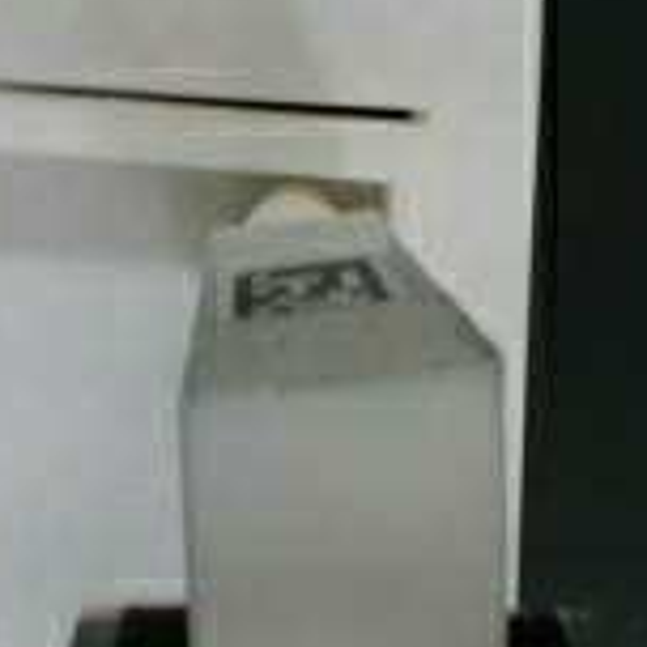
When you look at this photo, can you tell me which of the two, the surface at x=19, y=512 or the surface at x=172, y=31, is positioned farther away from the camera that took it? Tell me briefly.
Looks like the surface at x=19, y=512.
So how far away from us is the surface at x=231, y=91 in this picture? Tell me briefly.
Maybe 13.2 cm.
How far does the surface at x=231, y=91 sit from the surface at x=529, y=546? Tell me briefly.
About 9.7 cm.
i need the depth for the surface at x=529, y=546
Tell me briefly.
Looks like 17.0 cm.
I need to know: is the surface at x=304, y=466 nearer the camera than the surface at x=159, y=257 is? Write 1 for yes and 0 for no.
1
